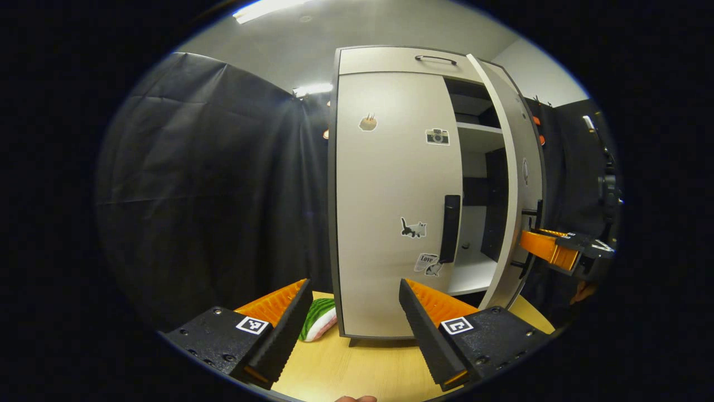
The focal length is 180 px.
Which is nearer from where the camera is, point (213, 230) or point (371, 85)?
point (371, 85)

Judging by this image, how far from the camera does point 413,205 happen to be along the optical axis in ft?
1.081

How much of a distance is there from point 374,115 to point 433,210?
0.246 meters

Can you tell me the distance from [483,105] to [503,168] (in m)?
0.269

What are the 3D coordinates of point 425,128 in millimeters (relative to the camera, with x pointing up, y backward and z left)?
(170, -306, -139)

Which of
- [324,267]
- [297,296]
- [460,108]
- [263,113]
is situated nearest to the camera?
[297,296]

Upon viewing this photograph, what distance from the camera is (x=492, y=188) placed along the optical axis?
1.705 ft

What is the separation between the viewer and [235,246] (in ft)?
2.041

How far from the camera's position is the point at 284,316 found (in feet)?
0.266

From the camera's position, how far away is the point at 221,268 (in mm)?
530

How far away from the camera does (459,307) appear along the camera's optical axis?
0.281 feet

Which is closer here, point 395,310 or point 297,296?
point 297,296

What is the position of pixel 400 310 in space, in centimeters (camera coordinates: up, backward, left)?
(-30.4, -36.7, -11.2)

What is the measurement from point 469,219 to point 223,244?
99.2cm

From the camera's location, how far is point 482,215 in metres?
0.576

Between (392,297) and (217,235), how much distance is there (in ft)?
2.210

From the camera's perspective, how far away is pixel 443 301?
0.099m
